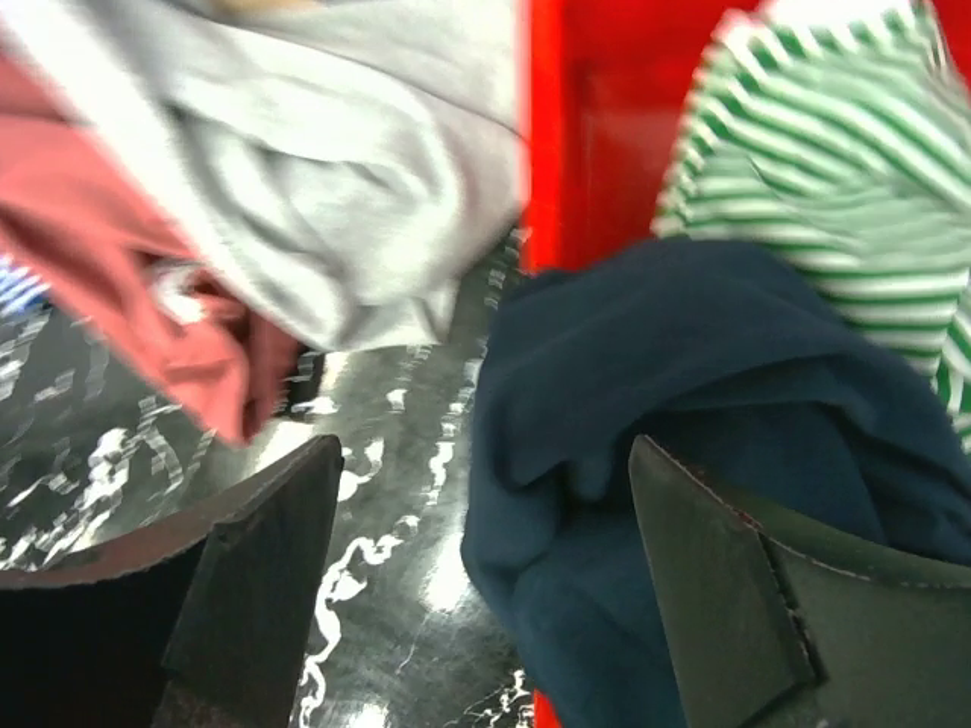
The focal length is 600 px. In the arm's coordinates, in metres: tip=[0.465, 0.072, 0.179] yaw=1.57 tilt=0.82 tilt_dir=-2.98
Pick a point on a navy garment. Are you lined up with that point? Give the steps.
Navy garment: pixel (683, 395)
Going straight down, the gripper lands at: (496, 435)
Offset right in the picture ≈ 0.051 m
Offset up in the picture ≈ 0.011 m
Picture right, in the arm's axes = (cos(yaw), sin(yaw)) = (cos(1.57), sin(1.57)) = (0.001, 1.000)
Picture up, in the arm's axes = (-sin(yaw), cos(yaw)) = (-1.000, 0.001)
Move = offset right * picture right + offset up * picture up = 0.051 * (0.001, 1.000) + 0.011 * (-1.000, 0.001) = (-0.011, 0.051) m
New position = tip + move = (0.465, 0.072) + (-0.011, 0.051) = (0.454, 0.123) m
Length of the move = sqrt((-0.011)^2 + 0.051^2) = 0.052 m
Lined up (within 0.02 m)? 0.052 >= 0.02, so no
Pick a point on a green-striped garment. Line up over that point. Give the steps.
Green-striped garment: pixel (820, 169)
Going straight down, the gripper lands at: (496, 435)
Offset right in the picture ≈ 0.106 m
Offset up in the picture ≈ 0.086 m
Picture right, in the arm's axes = (cos(yaw), sin(yaw)) = (cos(1.57), sin(1.57)) = (0.001, 1.000)
Picture up, in the arm's axes = (-sin(yaw), cos(yaw)) = (-1.000, 0.001)
Move = offset right * picture right + offset up * picture up = 0.106 * (0.001, 1.000) + 0.086 * (-1.000, 0.001) = (-0.086, 0.106) m
New position = tip + move = (0.465, 0.072) + (-0.086, 0.106) = (0.379, 0.178) m
Length of the move = sqrt((-0.086)^2 + 0.106^2) = 0.136 m
Lined up to begin with (within 0.02 m)? 0.136 >= 0.02, so no
